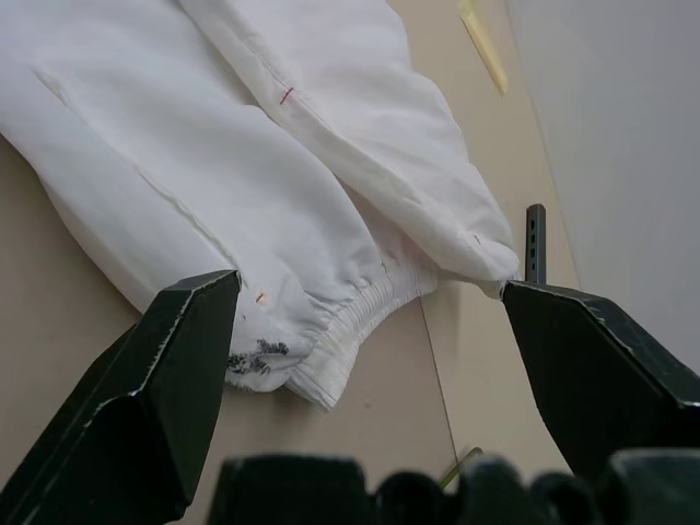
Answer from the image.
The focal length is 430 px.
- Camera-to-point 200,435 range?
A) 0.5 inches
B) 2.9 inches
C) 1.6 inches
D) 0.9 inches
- B)
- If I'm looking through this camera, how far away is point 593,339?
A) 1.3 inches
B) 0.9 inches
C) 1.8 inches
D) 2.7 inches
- D)
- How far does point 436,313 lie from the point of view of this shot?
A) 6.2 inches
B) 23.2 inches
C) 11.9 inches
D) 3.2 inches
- C)
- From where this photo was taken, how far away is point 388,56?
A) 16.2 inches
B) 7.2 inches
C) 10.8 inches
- C)
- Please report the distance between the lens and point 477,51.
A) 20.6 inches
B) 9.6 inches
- A)
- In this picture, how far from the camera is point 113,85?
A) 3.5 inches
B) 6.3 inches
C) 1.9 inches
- B)
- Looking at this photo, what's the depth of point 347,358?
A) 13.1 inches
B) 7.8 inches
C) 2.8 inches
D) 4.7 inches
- B)
